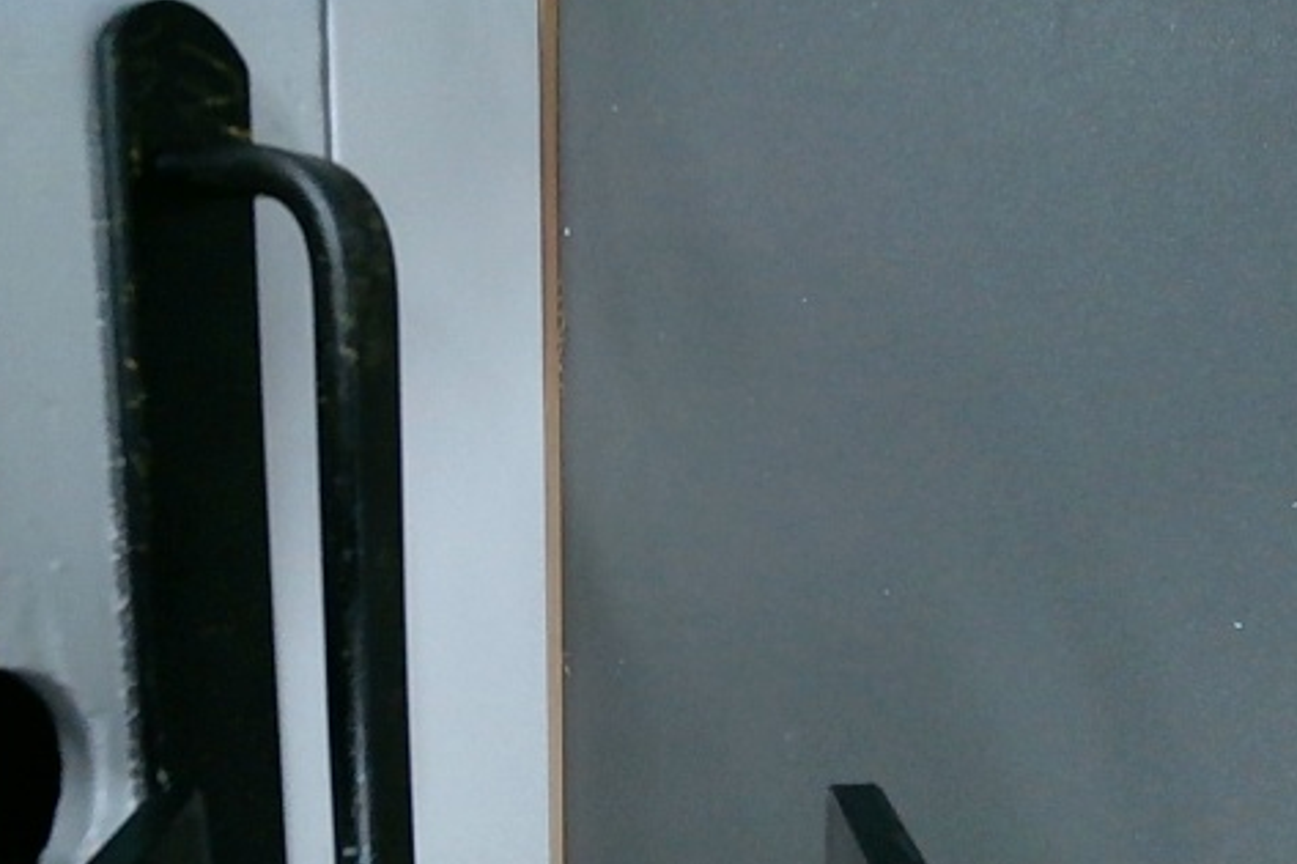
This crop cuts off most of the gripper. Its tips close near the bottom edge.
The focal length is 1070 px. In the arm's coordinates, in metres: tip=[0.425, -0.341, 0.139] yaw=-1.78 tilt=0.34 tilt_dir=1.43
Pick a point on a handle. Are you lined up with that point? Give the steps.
Handle: pixel (185, 163)
Going straight down, the gripper lands at: (728, 615)
Offset right in the picture: about -0.041 m
Offset up in the picture: about 0.106 m
Picture right, in the arm's axes = (cos(yaw), sin(yaw)) = (cos(-1.78), sin(-1.78)) = (-0.208, -0.978)
Picture up, in the arm's axes = (-sin(yaw), cos(yaw)) = (0.978, -0.208)
Move = offset right * picture right + offset up * picture up = -0.041 * (-0.208, -0.978) + 0.106 * (0.978, -0.208) = (0.112, 0.018) m
Goal = tip + move = (0.425, -0.341) + (0.112, 0.018) = (0.537, -0.323) m
Distance to move = sqrt(0.112^2 + 0.018^2) = 0.113 m
Lined up (within 0.02 m)? 0.113 >= 0.02, so no
